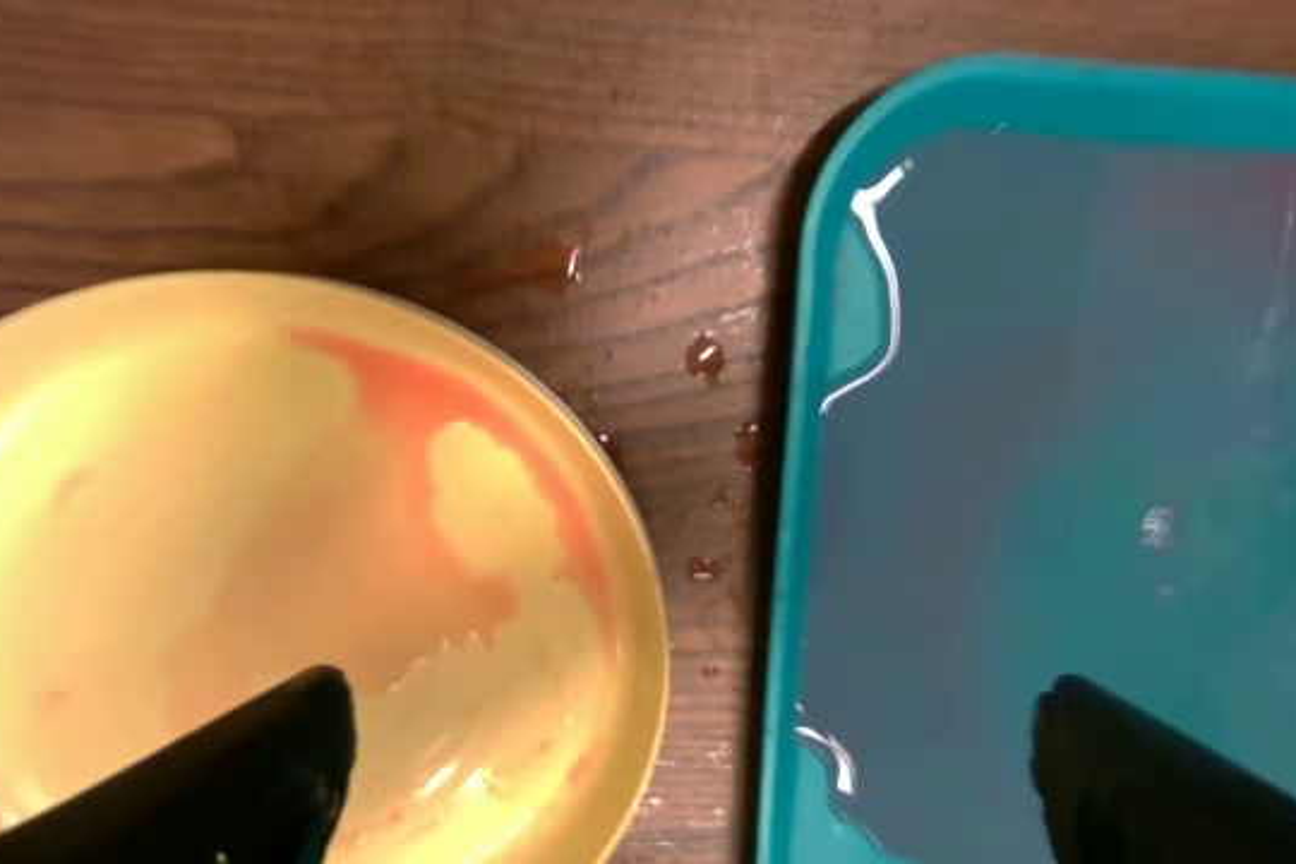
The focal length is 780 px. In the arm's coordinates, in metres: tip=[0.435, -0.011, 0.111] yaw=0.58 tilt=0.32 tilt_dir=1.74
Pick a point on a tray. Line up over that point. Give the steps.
Tray: at (1126, 433)
Where the gripper would land: (642, 518)
Offset right in the picture ≈ 0.141 m
Offset up in the picture ≈ 0.015 m
Picture right, in the arm's axes = (cos(yaw), sin(yaw)) = (cos(0.58), sin(0.58)) = (0.836, 0.548)
Picture up, in the arm's axes = (-sin(yaw), cos(yaw)) = (-0.548, 0.836)
Move = offset right × picture right + offset up × picture up = 0.141 × (0.836, 0.548) + 0.015 × (-0.548, 0.836) = (0.110, 0.090) m
Goal = tip + move = (0.435, -0.011) + (0.110, 0.090) = (0.545, 0.079) m
Length of the move = √(0.110² + 0.090²) = 0.142 m
Lined up before moving (within 0.02 m)? 0.142 ≥ 0.02, so no
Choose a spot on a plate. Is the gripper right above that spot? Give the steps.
Plate: at (214, 529)
Where the gripper would land: (642, 518)
Offset right in the picture ≈ -0.104 m
Offset up in the picture ≈ -0.007 m
Picture right, in the arm's axes = (cos(yaw), sin(yaw)) = (cos(0.58), sin(0.58)) = (0.836, 0.548)
Picture up, in the arm's axes = (-sin(yaw), cos(yaw)) = (-0.548, 0.836)
Move = offset right × picture right + offset up × picture up = -0.104 × (0.836, 0.548) + (-0.007) × (-0.548, 0.836) = (-0.083, -0.063) m
Goal = tip + move = (0.435, -0.011) + (-0.083, -0.063) = (0.352, -0.074) m
Length of the move = √((-0.083)² + (-0.063)²) = 0.104 m
Lined up (within 0.02 m)? 0.104 ≥ 0.02, so no
